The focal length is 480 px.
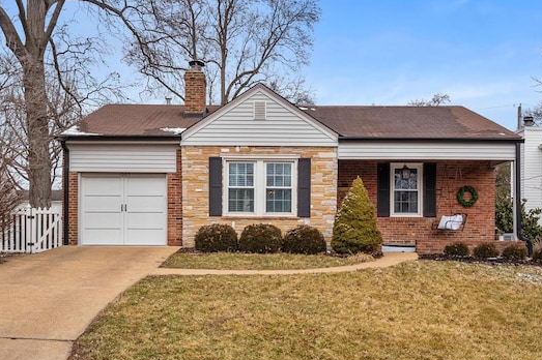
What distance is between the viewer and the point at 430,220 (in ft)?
45.8

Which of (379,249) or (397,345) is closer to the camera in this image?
(397,345)

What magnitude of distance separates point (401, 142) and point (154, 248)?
23.5ft

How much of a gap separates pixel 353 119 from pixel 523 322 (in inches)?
350

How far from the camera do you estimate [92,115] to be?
14.9m

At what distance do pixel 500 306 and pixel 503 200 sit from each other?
1218cm

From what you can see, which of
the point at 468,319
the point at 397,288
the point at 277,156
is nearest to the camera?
the point at 468,319

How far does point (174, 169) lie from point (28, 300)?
6.62 metres

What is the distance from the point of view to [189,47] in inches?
969

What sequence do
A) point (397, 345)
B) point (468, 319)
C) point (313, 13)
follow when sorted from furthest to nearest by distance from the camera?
point (313, 13)
point (468, 319)
point (397, 345)

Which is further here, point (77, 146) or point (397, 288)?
point (77, 146)

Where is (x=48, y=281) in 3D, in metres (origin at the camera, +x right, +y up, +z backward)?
(-3.87, -1.77, -8.35)

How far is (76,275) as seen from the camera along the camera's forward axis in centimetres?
891

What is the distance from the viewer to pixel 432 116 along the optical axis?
601 inches

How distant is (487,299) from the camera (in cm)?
796

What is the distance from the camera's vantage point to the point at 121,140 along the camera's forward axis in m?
13.1

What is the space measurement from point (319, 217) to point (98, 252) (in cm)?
565

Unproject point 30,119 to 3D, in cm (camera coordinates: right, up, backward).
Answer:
(-742, 187, -1483)

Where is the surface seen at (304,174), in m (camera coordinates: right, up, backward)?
(0.88, 0.15, -12.91)

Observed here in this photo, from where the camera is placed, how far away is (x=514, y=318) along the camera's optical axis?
718 cm

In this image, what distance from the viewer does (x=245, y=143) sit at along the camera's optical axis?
42.6 feet

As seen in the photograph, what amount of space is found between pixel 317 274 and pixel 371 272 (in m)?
1.10

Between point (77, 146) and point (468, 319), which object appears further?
point (77, 146)
